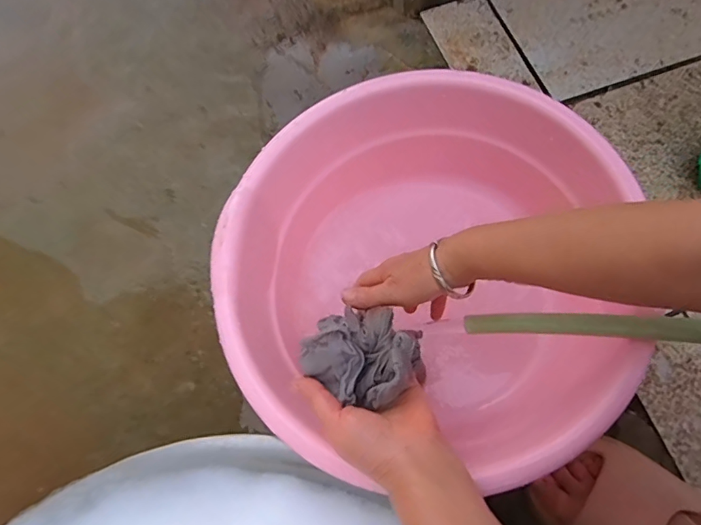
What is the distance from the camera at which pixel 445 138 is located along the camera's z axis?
537 mm

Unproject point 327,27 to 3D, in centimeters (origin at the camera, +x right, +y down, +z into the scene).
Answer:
(-3.5, -38.6, 78.7)

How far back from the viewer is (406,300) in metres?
0.40

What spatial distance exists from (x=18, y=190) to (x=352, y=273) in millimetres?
489

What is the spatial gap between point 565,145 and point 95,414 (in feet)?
2.02

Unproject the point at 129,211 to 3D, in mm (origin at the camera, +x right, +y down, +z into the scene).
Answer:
(-299, -71, 689)

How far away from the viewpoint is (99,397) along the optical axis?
621 millimetres

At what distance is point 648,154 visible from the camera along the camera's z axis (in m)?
0.61

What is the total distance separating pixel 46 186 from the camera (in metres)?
0.71

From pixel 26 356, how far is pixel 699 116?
3.129 feet

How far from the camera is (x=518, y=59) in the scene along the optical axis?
2.193 feet

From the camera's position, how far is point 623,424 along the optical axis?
497mm

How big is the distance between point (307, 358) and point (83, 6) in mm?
810

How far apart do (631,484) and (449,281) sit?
297mm

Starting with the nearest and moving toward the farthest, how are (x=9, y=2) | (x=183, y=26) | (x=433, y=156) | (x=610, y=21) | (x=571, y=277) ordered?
(x=571, y=277)
(x=433, y=156)
(x=610, y=21)
(x=183, y=26)
(x=9, y=2)

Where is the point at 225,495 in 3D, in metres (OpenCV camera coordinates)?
(-0.103, 0.196, 0.420)

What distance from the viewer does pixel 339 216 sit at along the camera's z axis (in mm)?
582

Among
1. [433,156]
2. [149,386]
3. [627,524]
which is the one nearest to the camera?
[627,524]

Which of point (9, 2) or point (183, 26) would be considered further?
point (9, 2)

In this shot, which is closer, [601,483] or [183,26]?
[601,483]

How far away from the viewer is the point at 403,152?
559 mm

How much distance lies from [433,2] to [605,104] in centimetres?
29.6

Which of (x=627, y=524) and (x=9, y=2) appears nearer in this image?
(x=627, y=524)
